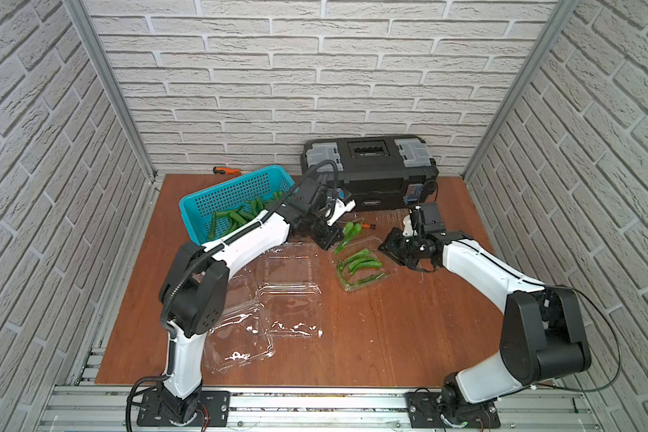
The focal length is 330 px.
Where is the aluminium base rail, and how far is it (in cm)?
(259, 423), 74.3 cm
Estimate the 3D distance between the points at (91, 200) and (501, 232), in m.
1.241
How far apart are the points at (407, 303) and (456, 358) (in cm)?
17.2
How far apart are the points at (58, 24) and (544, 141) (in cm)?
126.1
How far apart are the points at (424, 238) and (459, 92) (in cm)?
57.6
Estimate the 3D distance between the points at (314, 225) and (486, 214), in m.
0.743
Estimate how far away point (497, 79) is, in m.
0.983
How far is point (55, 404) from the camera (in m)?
0.775
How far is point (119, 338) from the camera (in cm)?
86.0
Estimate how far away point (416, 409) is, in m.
0.753
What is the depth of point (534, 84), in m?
0.944
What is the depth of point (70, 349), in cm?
83.2
